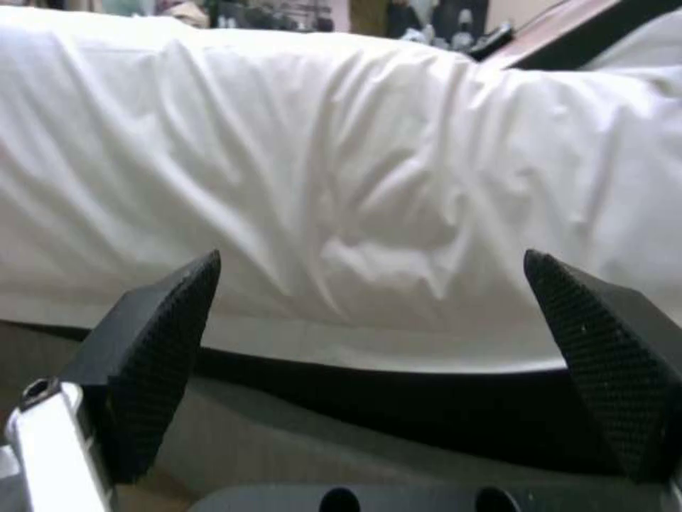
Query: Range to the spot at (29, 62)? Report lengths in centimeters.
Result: 38.2
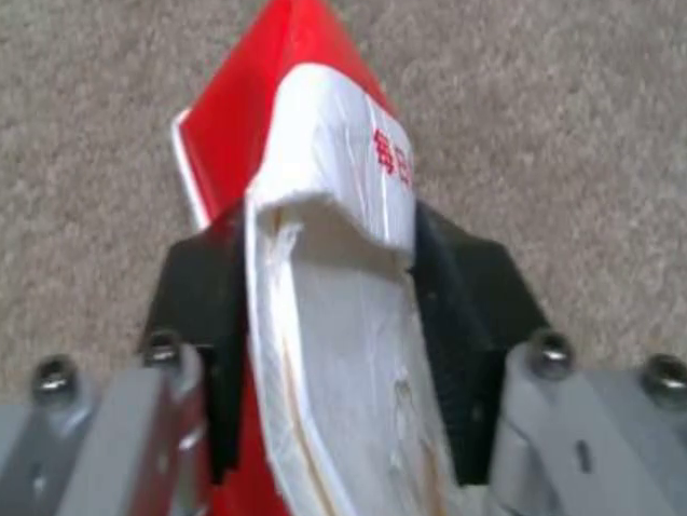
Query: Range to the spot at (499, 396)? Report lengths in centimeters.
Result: 9.1
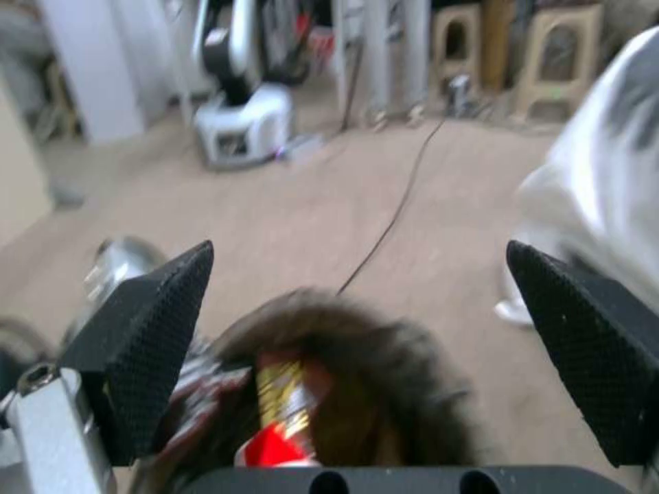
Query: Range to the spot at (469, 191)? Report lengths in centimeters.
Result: 139.8
